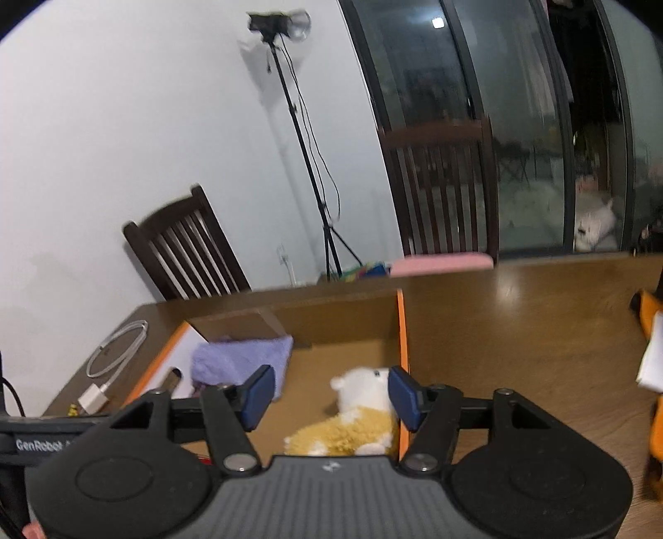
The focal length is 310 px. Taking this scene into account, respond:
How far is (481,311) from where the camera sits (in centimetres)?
38.7

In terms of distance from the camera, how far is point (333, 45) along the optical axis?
1.257 meters

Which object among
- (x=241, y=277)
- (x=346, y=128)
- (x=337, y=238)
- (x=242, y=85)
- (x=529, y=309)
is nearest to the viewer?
(x=529, y=309)

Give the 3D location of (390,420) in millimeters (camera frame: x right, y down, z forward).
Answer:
(47, 98, 233)

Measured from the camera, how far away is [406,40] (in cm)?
123.4

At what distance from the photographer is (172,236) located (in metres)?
0.874

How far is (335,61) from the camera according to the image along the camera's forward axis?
131.2cm

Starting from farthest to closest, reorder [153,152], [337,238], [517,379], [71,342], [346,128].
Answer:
[337,238] > [346,128] > [153,152] > [71,342] > [517,379]

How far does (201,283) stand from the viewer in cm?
98.5

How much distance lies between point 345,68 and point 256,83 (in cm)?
52.3

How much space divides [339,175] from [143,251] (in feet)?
4.107

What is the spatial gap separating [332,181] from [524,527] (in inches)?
71.98

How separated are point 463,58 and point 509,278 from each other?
60.52 inches

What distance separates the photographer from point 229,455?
5.8cm

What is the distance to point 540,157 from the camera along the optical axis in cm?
140.4

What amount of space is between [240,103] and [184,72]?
426 millimetres

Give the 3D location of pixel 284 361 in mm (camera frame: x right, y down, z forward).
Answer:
(-62, 80, 386)

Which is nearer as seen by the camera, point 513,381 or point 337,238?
point 513,381

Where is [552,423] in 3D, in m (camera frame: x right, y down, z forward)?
(0.059, 0.034, 0.063)

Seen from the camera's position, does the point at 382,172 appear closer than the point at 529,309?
No

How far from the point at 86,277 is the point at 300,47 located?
156.0 cm

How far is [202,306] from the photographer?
2.098 ft

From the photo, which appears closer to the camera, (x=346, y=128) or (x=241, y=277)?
(x=241, y=277)
